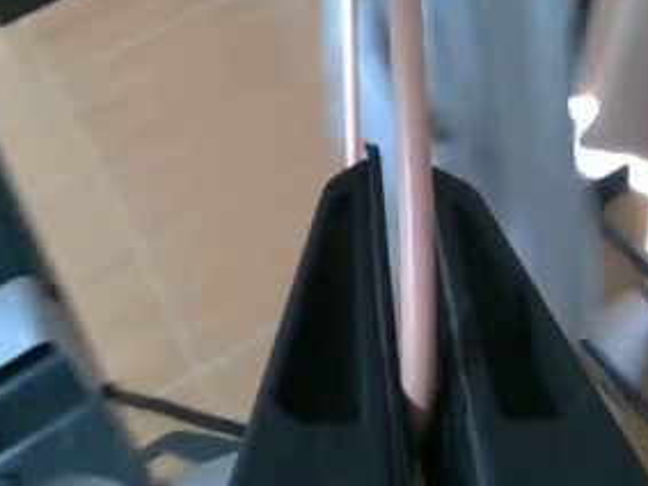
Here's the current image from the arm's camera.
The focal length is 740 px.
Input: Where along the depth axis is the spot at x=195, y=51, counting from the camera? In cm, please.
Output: About 167.8 cm from the camera.
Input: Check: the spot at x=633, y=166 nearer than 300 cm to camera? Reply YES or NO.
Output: YES
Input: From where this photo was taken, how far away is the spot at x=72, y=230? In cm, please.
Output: Estimated at 148.9 cm.
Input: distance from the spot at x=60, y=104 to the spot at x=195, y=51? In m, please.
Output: Roughly 0.334 m.
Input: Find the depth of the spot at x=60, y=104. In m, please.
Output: 1.695 m from the camera.
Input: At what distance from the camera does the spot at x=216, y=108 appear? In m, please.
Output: It's roughly 1.575 m from the lens.
